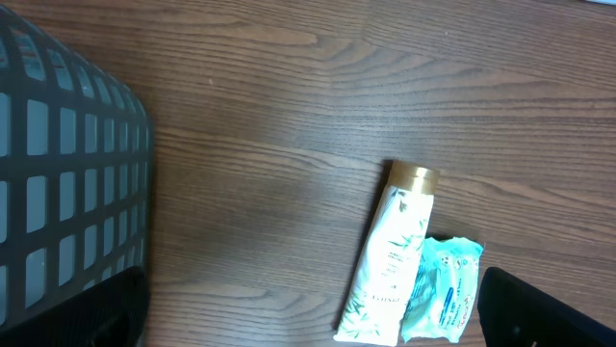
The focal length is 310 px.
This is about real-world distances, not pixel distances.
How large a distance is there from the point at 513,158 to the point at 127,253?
41.2 cm

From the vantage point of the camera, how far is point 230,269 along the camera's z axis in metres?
0.346

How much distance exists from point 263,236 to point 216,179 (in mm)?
80

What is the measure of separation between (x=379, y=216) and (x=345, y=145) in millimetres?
85

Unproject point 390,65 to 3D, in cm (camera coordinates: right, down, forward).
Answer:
(8.7, -11.8, 33.8)

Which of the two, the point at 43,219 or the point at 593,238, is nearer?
the point at 43,219

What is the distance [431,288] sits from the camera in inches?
13.09

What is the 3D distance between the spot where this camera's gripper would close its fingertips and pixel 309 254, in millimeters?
260

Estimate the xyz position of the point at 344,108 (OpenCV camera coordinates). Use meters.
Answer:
(0.037, -0.071, 0.338)

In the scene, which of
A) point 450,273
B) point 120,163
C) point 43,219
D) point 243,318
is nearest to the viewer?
point 43,219

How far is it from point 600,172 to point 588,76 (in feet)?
0.366

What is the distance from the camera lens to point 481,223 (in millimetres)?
359

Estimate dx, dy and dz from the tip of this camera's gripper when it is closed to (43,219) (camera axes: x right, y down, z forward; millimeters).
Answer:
(-134, -11, 62)

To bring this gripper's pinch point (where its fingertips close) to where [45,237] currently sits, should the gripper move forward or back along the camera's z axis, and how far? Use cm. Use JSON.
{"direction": "forward", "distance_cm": 6.4}

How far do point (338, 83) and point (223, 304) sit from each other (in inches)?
10.79

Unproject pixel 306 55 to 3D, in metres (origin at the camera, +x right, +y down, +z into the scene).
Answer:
(-0.003, -0.126, 0.331)

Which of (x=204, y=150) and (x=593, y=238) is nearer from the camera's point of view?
(x=204, y=150)

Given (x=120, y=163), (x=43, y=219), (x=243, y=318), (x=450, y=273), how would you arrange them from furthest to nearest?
(x=243, y=318), (x=450, y=273), (x=120, y=163), (x=43, y=219)

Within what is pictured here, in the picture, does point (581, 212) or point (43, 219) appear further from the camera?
point (581, 212)

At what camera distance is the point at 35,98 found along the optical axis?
5.74 inches

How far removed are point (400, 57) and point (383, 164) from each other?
0.385 feet

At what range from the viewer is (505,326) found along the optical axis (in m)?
0.078

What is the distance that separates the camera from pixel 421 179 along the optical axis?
0.307m

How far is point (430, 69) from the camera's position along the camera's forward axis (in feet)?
1.118

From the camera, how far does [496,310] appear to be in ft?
0.265

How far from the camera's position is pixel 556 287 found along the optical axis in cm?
37.2

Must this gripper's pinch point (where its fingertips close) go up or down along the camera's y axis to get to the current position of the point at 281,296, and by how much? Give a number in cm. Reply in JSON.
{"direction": "down", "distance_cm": 10.3}
